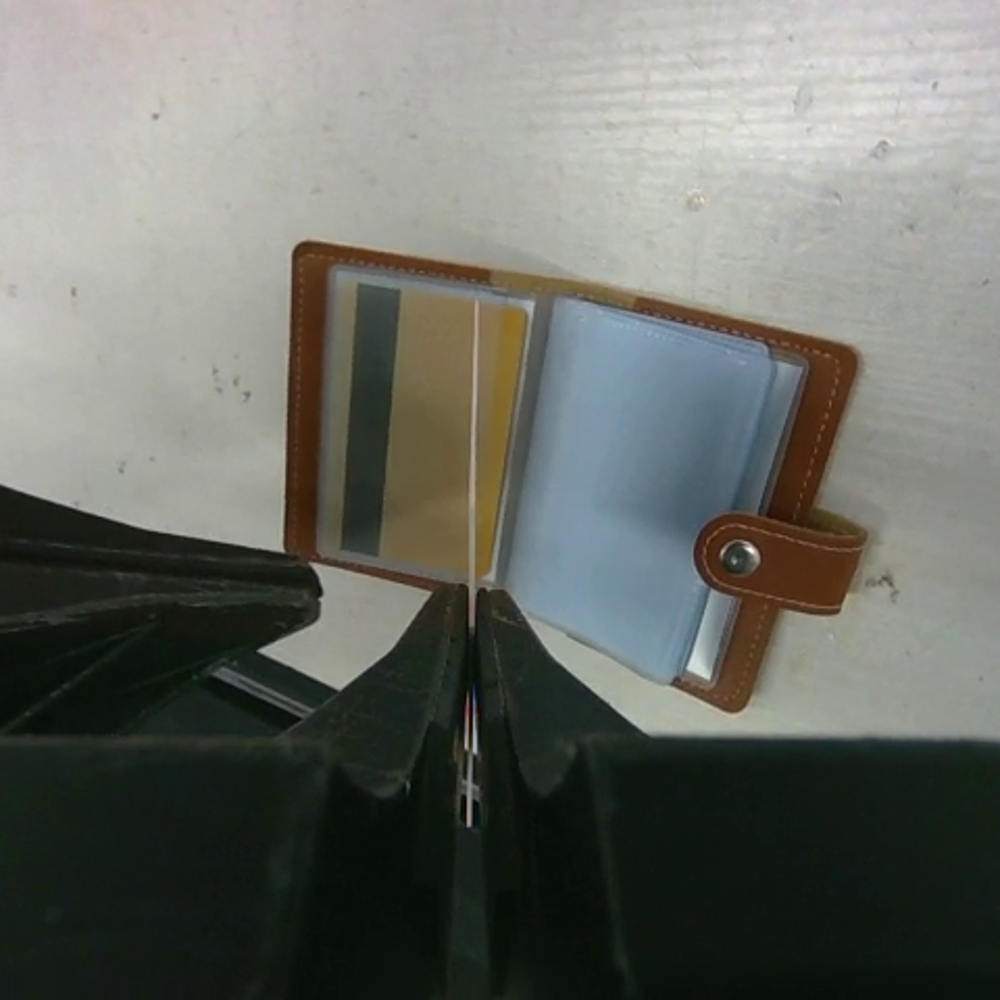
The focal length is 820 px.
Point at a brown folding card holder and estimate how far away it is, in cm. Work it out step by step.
Location: (605, 453)
Opposite edges: (287, 406), (862, 546)
Size in pixels = sqrt((862 - 287)**2 + (546 - 406)**2) = 592 px
Real size ~ 16.7 cm
Depth = focal length * real size / size in pixels = 820 * 16.7 / 592 = 23.1 cm
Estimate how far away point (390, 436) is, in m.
0.247
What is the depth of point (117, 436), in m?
0.373
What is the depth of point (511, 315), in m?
0.227
